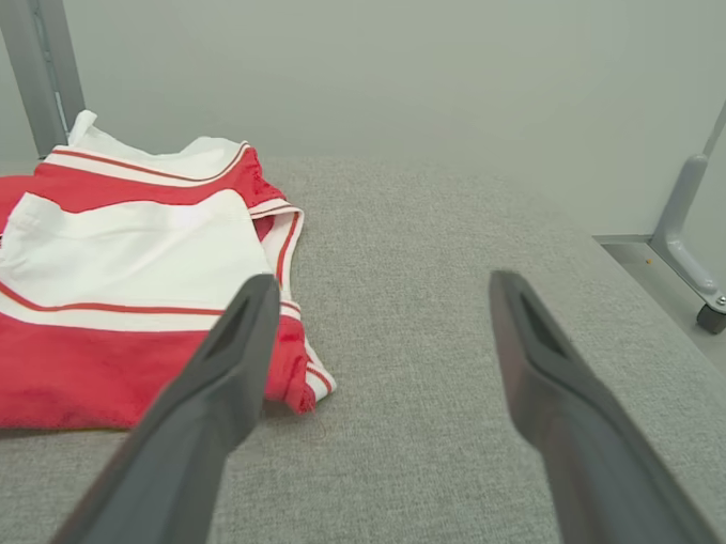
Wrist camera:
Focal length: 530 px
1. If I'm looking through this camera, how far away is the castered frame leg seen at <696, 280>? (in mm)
902 mm
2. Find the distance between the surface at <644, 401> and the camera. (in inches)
10.4 in
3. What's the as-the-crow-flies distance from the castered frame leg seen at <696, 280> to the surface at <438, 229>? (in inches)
29.3 in
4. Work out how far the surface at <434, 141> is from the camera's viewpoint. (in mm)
798 mm
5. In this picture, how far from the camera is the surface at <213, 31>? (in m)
0.659 m
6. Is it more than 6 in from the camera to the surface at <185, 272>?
yes
